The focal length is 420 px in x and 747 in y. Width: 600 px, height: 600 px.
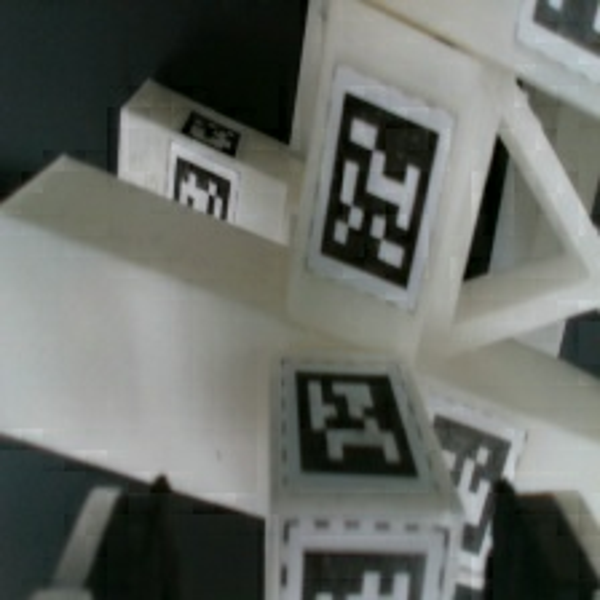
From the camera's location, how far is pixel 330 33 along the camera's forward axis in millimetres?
84

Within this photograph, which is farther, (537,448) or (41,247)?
(537,448)

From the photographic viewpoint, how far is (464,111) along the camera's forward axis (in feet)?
0.29

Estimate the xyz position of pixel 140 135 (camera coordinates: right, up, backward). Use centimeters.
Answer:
(-5.9, 3.2, -15.2)

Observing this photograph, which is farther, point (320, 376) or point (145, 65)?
point (145, 65)

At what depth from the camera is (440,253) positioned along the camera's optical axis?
0.316ft

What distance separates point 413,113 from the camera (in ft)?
0.29

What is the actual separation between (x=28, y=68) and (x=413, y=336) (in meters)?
0.16

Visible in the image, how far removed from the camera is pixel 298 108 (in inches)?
6.98

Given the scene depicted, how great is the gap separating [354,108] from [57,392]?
0.07m

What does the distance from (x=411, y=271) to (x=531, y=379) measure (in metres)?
0.05

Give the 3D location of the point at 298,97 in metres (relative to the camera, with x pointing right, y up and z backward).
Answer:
(-0.002, 0.046, -0.177)

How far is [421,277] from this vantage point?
9.6cm

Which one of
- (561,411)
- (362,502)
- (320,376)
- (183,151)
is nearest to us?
(362,502)

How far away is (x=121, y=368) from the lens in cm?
9.3

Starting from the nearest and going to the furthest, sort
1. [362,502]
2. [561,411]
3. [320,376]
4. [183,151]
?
[362,502], [320,376], [561,411], [183,151]

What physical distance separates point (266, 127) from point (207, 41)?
0.03 m

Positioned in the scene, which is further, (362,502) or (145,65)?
(145,65)

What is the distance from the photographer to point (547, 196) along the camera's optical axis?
3.86 inches

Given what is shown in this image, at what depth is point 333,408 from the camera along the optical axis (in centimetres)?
8.3

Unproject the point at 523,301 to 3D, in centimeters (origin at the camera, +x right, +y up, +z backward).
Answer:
(5.5, -0.1, -10.6)

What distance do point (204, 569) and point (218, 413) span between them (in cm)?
13.1
